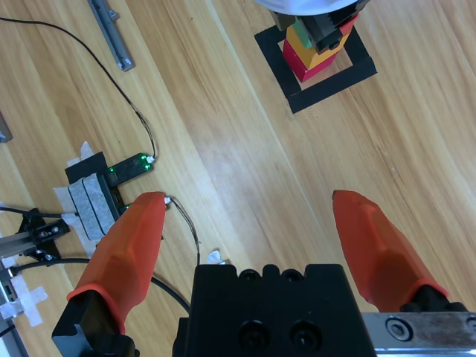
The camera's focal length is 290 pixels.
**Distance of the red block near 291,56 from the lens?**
About 31.1 cm

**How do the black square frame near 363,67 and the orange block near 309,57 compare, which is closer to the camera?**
The orange block

